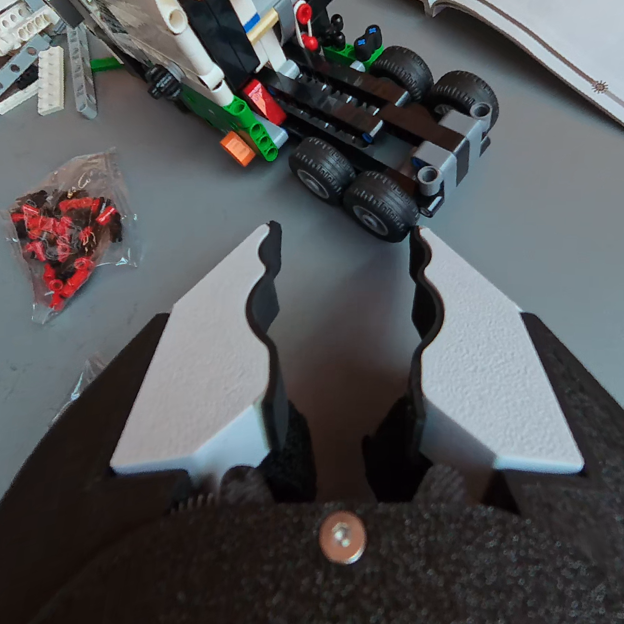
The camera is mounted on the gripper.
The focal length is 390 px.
Prompt: Less than 1 in from the camera: is that where the point at 606,464 is?
Response: no

Prompt: what is distance between the point at 543,159 and the point at 605,59
In inches, please.
Response: About 2.0 in, straight-line.

Prompt: how far away is the point at 266,195 from the camera in this shot
In inches, please.
Response: Somewhere near 7.5 in.

Prompt: Please tell me the depth of the point at 543,159 as seen from the camera. In inches, please.
Response: It's roughly 5.9 in from the lens.

Prompt: is the point at 199,110 further away than 10 in from cam
Response: no

Prompt: In three-dimensional space, how far apart are the point at 266,195 and the point at 199,110, in inches?
Response: They're about 2.0 in apart.

Prompt: Find the distance between the point at 340,295 and the camera. In inches, please.
Response: Its depth is about 6.5 in.

